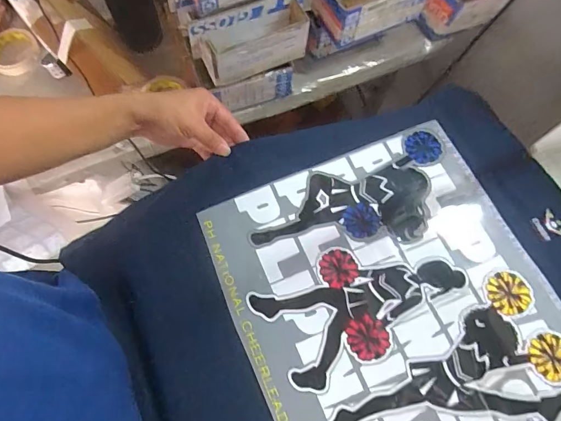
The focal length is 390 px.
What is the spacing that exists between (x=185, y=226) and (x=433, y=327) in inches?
11.98

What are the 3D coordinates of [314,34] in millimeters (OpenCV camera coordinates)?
(56, -299, 656)

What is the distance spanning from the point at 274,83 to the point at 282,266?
33.6 centimetres

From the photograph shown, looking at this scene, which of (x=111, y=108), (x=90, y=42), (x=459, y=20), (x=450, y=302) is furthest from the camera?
(x=459, y=20)

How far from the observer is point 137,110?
429mm

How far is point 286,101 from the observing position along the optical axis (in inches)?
27.73

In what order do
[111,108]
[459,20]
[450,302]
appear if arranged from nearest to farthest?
[111,108], [450,302], [459,20]

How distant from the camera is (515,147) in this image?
0.52 m

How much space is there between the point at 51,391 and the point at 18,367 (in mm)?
37

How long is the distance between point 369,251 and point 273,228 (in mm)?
117

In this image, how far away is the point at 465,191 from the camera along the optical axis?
1.649 feet

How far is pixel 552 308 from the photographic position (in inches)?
18.28

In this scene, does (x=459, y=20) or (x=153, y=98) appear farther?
(x=459, y=20)

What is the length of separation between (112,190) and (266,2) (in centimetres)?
44.6

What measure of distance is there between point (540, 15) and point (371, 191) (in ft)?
1.63

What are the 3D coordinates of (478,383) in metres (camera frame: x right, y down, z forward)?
(0.205, 0.181, 0.430)

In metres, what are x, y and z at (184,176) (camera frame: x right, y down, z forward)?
(-0.124, -0.044, 0.485)

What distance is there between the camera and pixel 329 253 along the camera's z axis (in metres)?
0.47

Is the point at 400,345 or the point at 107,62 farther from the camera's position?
the point at 107,62

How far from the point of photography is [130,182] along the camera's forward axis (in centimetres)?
71.7

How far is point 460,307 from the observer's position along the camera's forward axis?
0.46 meters

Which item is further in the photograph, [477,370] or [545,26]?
[545,26]

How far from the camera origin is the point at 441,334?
0.44 metres
